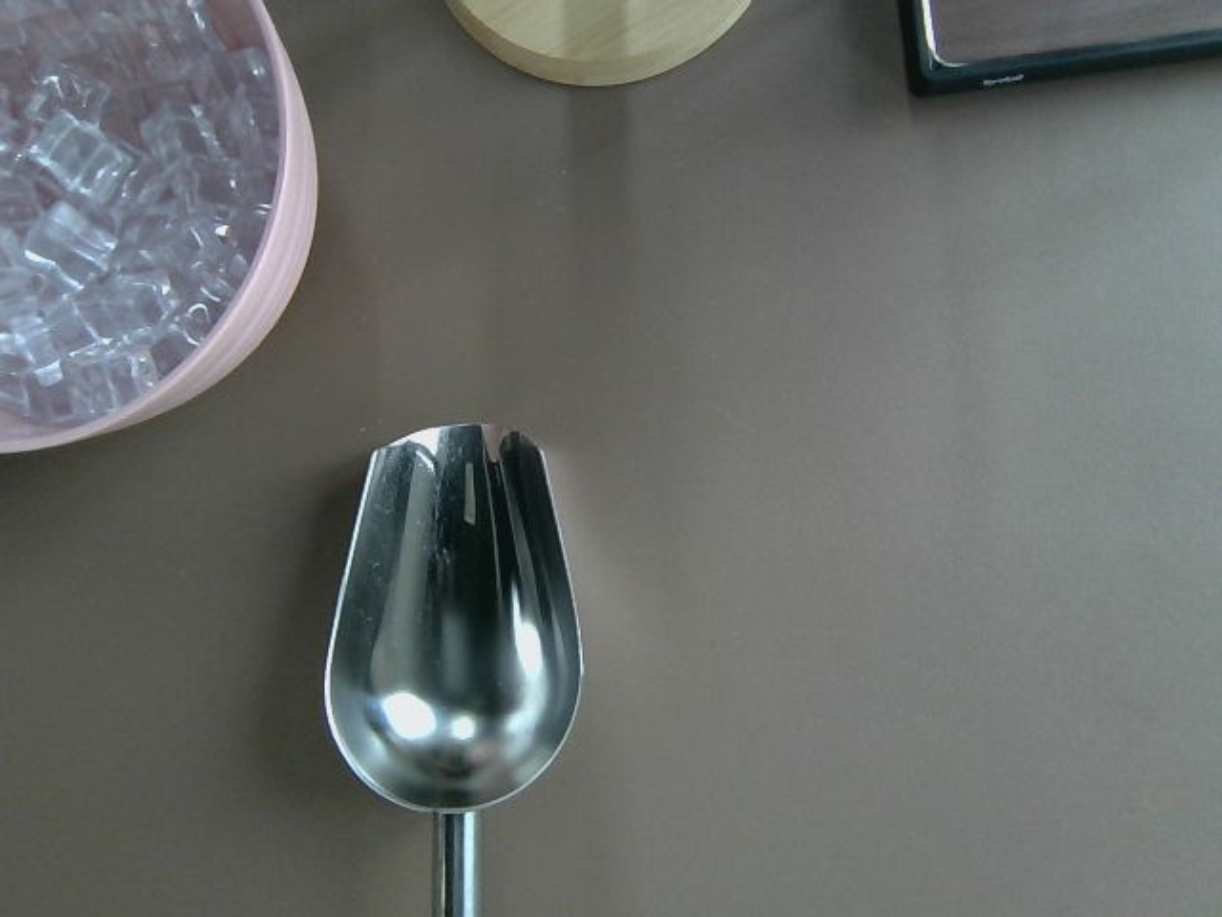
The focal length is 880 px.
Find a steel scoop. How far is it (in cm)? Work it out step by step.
Location: (457, 610)
Opposite edges: (432, 817), (492, 428)
Size in pixels = √((492 − 432)² + (817 − 428)²) = 394 px
Actual size ≈ 15.1 cm
Depth = focal length × actual size ÷ size in pixels = 880 × 15.1 ÷ 394 = 33.7 cm
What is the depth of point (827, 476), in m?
0.362
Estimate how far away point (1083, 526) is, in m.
0.354
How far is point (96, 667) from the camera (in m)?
0.384
